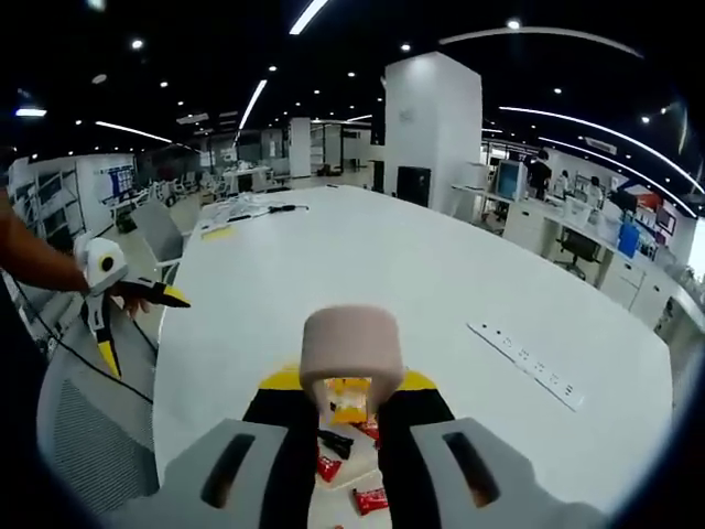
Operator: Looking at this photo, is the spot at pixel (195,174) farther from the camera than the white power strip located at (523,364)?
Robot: yes
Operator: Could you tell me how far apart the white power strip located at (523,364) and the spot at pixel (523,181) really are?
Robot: In the real scene, the white power strip located at (523,364) and the spot at pixel (523,181) are separated by 88 inches, point to point.
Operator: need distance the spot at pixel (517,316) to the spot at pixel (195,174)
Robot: The distance from the spot at pixel (517,316) to the spot at pixel (195,174) is 311 inches.
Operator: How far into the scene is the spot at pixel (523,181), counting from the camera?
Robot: The spot at pixel (523,181) lies at roughly 67 inches from the camera.
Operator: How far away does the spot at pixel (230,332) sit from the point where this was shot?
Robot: The depth of the spot at pixel (230,332) is 15 inches.
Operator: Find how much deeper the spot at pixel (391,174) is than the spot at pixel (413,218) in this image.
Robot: The depth of the spot at pixel (391,174) minus the depth of the spot at pixel (413,218) comes out to 86 inches.
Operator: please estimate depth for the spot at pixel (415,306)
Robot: In this image, the depth of the spot at pixel (415,306) is roughly 18 inches.
